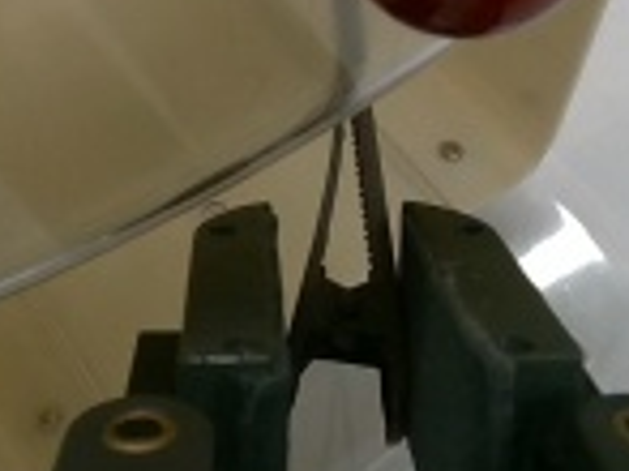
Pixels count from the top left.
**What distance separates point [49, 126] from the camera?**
about 19.4 centimetres

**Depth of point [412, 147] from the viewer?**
about 19.4 centimetres

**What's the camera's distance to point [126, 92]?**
about 19.8 centimetres

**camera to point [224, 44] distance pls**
about 20.3 centimetres

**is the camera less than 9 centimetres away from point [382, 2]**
yep

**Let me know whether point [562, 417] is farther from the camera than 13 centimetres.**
nope

